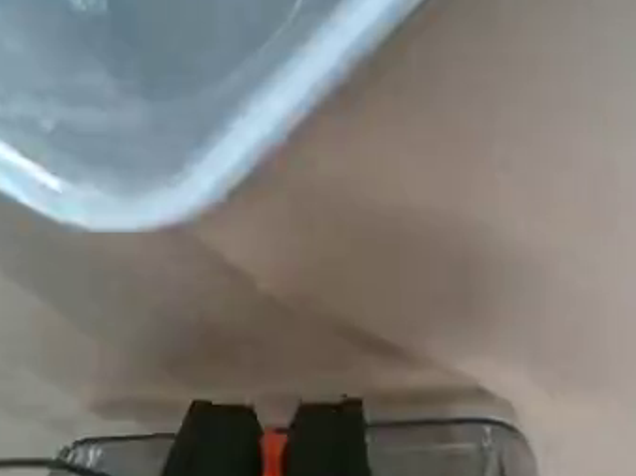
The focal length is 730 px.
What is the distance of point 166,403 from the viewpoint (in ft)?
0.664

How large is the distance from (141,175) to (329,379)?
7.6 cm

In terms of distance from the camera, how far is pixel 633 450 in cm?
20.9

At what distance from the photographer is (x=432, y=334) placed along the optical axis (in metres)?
0.184

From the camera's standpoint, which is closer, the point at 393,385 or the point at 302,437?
the point at 302,437

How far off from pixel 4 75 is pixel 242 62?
4.8 centimetres

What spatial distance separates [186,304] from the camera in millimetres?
180

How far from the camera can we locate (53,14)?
0.136m

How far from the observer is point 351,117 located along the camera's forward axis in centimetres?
14.8

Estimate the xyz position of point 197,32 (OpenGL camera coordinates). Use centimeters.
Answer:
(-2.3, 3.9, -13.8)

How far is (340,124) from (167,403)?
0.099m

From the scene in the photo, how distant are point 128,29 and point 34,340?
0.092 metres

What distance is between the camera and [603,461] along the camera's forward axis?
0.697ft

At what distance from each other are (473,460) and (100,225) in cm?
11.2

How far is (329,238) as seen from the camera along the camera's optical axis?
167 mm

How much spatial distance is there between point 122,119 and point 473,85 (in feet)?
0.235

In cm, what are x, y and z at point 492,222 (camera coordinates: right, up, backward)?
(3.9, 0.4, -16.3)

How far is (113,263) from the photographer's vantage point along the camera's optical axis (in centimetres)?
17.3

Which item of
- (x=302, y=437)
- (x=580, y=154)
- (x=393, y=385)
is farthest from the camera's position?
(x=393, y=385)

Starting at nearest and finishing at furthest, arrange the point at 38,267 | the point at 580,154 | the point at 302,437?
the point at 302,437 < the point at 580,154 < the point at 38,267

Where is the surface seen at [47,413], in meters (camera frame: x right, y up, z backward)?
(-0.076, -0.049, -0.206)

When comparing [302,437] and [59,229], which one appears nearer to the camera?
[302,437]

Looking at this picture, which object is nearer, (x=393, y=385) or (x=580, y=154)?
(x=580, y=154)
